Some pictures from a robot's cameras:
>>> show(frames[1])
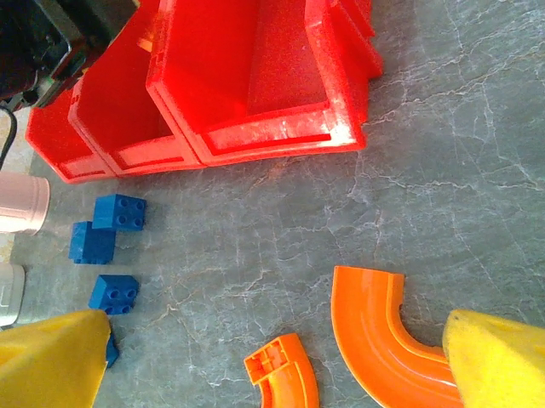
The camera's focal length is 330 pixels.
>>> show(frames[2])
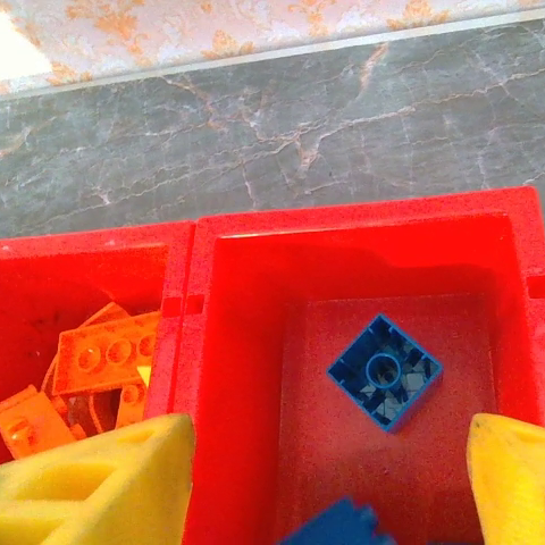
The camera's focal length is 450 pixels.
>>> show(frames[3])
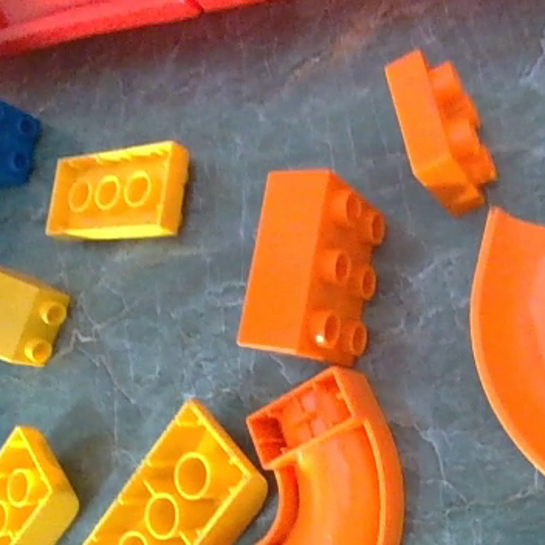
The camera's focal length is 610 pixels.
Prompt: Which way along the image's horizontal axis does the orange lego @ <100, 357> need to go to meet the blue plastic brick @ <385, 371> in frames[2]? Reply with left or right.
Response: right

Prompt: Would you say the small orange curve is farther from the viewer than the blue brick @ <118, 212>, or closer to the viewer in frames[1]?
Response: closer

